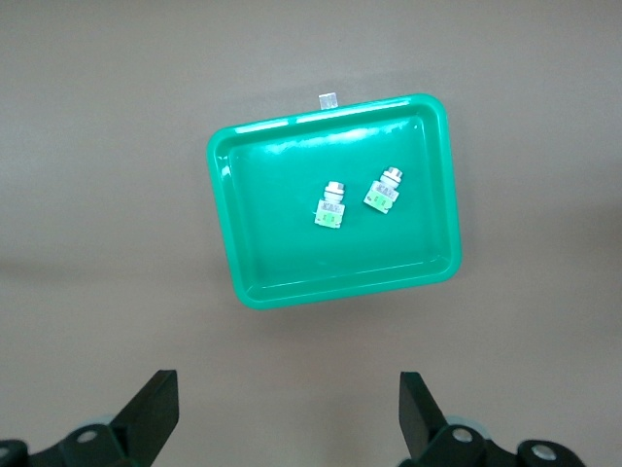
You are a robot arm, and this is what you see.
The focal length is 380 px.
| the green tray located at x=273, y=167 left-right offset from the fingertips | left: 0.049 metres |
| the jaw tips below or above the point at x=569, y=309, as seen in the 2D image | below |
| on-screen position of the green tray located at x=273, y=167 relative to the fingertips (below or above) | above |
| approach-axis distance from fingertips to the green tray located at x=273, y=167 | 0.396 metres |
